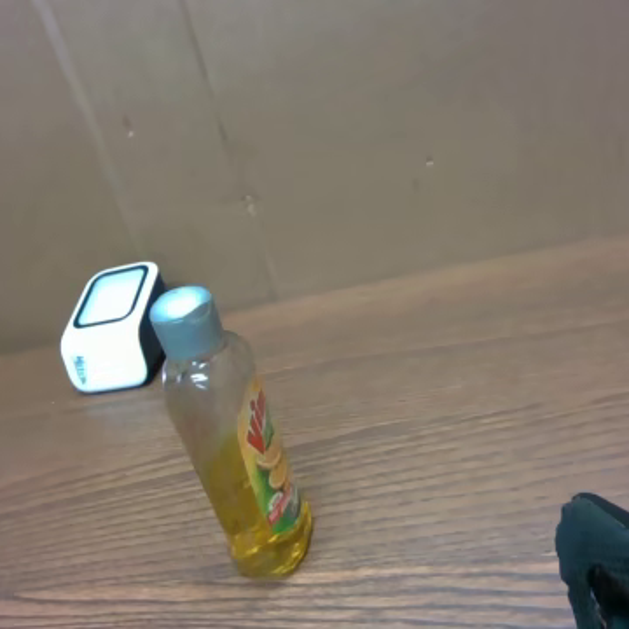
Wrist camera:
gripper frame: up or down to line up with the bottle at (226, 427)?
down
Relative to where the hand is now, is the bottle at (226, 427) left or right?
left
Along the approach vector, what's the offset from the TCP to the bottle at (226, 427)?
157 millimetres
